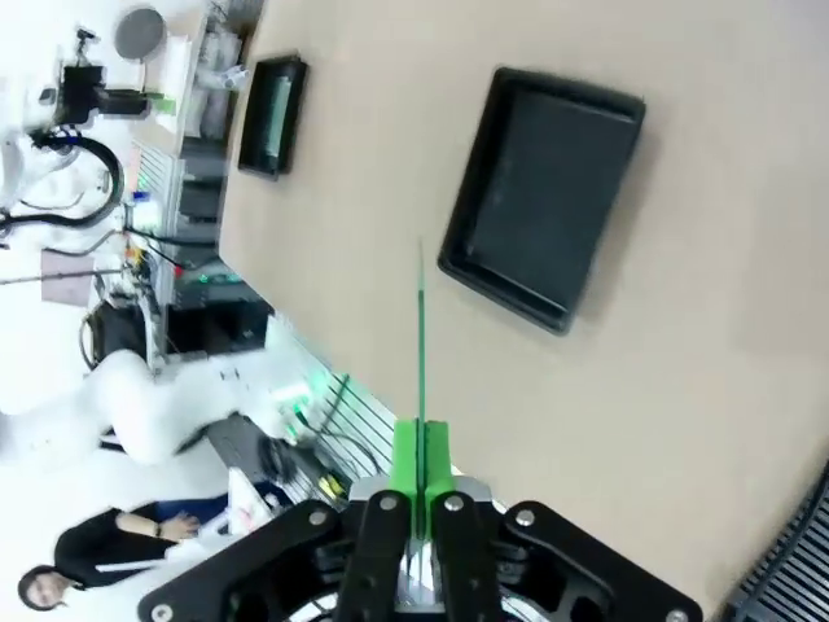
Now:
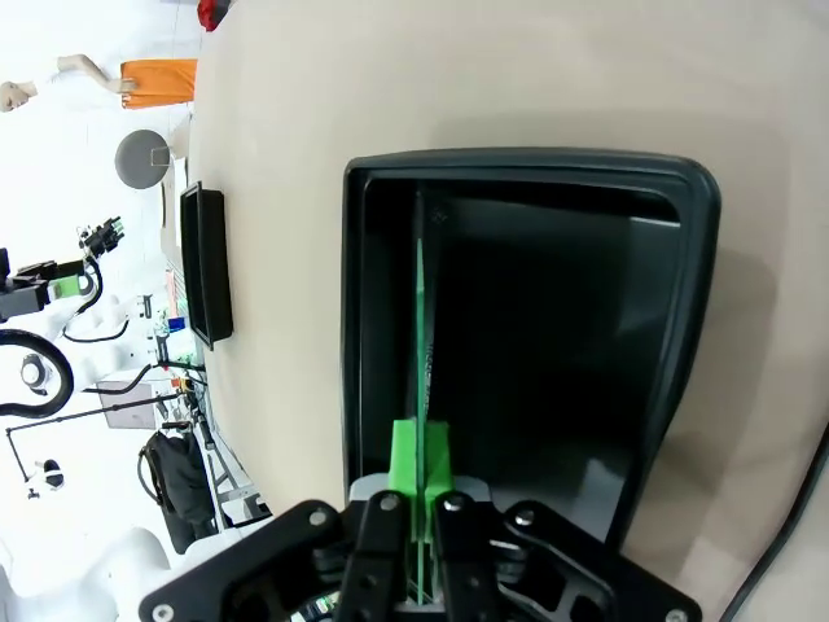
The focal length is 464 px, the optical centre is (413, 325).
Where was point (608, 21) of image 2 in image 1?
[622, 47]
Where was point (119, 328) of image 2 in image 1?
[74, 199]
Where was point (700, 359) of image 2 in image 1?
[632, 166]
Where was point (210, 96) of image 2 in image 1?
out of view
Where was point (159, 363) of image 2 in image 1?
[123, 230]
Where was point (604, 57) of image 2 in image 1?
[617, 60]
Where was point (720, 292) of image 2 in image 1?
[642, 144]
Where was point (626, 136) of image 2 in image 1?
[618, 89]
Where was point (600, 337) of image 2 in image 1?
[595, 156]
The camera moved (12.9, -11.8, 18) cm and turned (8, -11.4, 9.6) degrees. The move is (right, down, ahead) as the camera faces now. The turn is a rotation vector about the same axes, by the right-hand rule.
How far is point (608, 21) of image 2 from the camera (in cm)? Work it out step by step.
Match in image 1: (622, 47)
Lens distortion: too large to triangulate
Depth ≈ 10.6 cm
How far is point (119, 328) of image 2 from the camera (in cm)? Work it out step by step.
Match in image 1: (74, 199)
Lens distortion: too large to triangulate
Depth ≈ 217.4 cm
